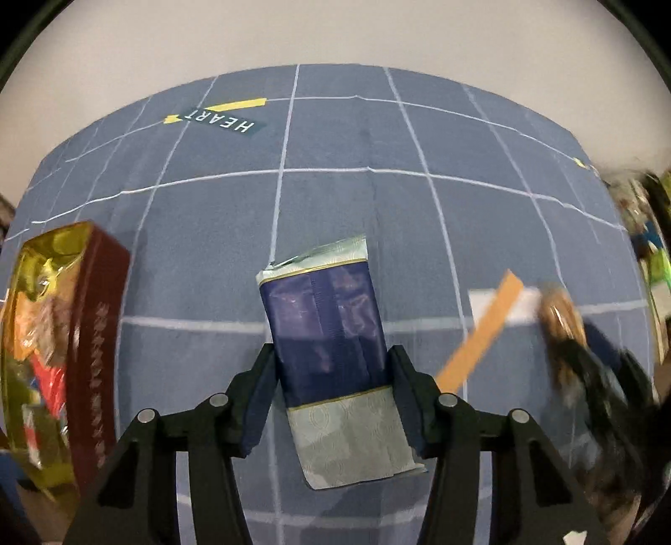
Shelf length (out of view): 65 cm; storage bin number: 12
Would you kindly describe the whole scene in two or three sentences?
The view looks down past two black gripper fingers at a blue-grey surface with pale grid lines, where a navy and pale packet lies between the fingertips. A brown and gold box with a shiny front stands on the left, and a flat orange-tan strip and some dark, cluttered items are on the right. A small dark label with pale lettering and a yellow strip are near the far edge.
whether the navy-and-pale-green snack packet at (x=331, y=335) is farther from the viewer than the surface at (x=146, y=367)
Nope
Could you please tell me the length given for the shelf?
The shelf's length is given as 65 cm.
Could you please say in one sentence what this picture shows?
A black two-fingered gripper is positioned around a navy and pale silvery-green packet on a blue-grey surface marked with a pale grid.
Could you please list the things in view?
A black gripper, a navy and pale packet, a brown and gold box, an orange-tan strip, a small dark label, yellow strips and some dark clutter on a gridded surface.
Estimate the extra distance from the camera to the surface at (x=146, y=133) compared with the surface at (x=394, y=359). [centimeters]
Roughly 10.1 cm
